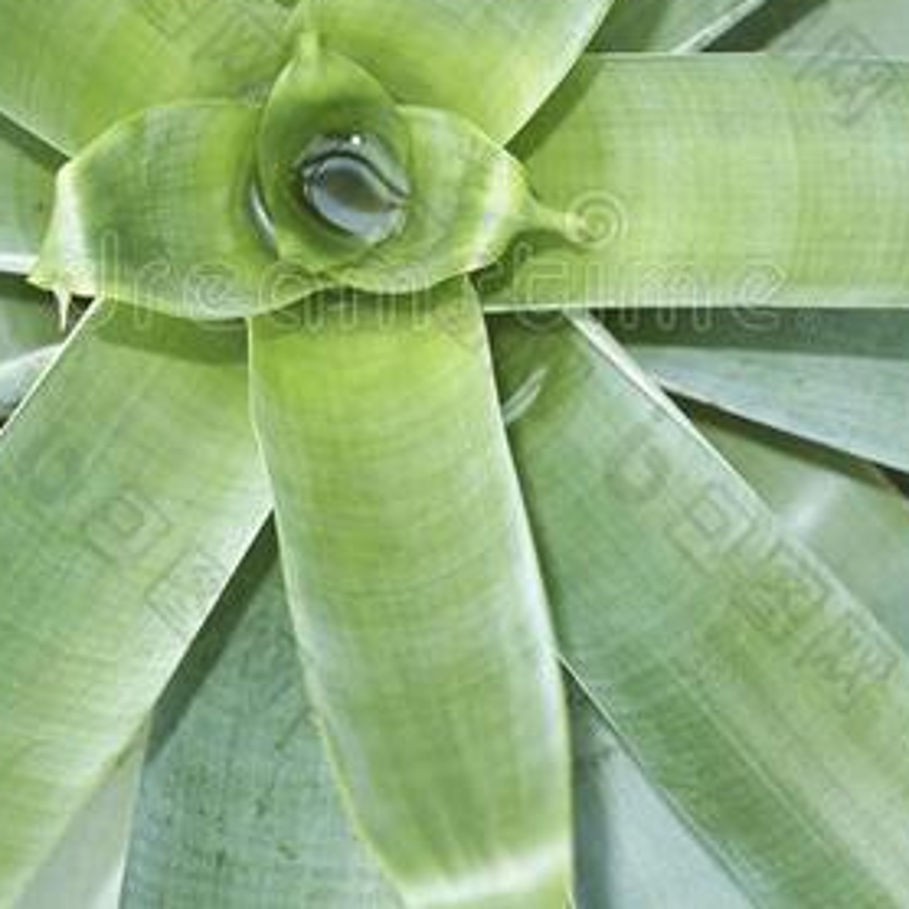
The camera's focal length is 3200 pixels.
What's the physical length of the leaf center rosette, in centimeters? 12.3cm
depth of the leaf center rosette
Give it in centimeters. 75.1cm
